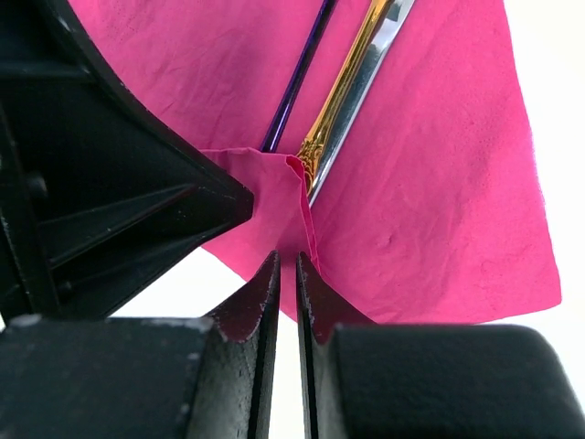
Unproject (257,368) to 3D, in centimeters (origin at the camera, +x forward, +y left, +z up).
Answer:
(7.2, 0.7, -3.0)

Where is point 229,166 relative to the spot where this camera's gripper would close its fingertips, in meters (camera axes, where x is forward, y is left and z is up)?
(0.016, 0.027, 0.042)

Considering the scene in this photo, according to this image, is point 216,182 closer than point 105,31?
Yes

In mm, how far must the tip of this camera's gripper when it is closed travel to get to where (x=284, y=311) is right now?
32

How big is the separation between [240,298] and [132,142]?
49 millimetres

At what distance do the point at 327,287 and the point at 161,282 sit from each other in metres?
0.111

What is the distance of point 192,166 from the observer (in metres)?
0.111

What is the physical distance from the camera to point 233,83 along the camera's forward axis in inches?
6.46

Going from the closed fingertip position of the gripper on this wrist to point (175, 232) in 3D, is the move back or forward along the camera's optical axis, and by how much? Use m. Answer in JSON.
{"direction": "back", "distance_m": 0.030}

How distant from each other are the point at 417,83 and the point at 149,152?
112 millimetres

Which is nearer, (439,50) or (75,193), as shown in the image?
(75,193)

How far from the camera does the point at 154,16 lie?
16.7 cm

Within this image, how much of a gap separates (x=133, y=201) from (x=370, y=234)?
10.0 cm

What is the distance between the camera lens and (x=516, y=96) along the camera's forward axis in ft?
0.469

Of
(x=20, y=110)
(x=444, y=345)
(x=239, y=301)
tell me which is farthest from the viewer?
(x=239, y=301)

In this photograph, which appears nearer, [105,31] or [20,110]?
[20,110]

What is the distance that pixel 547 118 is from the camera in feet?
0.467

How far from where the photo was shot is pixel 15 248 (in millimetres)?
71

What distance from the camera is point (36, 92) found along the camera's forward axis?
6.9 cm

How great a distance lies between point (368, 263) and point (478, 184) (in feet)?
0.188

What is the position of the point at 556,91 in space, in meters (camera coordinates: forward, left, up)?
(0.141, -0.104, 0.051)

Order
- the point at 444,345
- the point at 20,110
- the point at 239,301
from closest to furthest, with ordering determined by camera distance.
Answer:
1. the point at 444,345
2. the point at 20,110
3. the point at 239,301

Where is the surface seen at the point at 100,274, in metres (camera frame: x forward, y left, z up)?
(0.101, 0.055, -0.016)

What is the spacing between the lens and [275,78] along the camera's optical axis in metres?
0.160

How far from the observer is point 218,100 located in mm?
166

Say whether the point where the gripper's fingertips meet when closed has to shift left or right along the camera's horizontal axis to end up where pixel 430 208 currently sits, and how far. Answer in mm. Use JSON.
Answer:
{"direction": "right", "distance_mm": 62}

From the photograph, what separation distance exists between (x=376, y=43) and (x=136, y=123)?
4.21 inches
